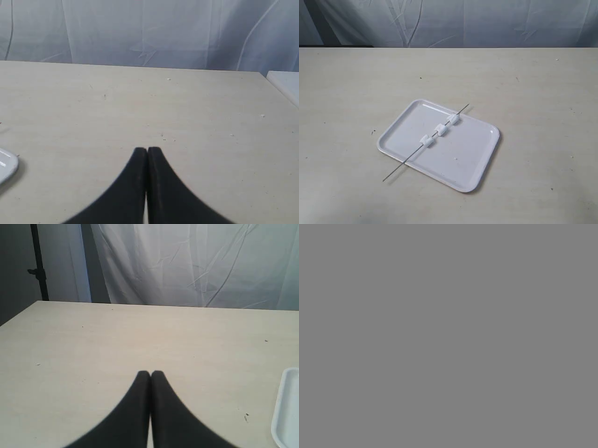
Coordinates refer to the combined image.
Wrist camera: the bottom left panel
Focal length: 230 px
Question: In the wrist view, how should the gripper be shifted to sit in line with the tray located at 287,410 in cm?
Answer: Right 19.8 centimeters, down 15.9 centimeters

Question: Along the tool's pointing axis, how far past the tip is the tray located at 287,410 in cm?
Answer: 16.8 centimeters

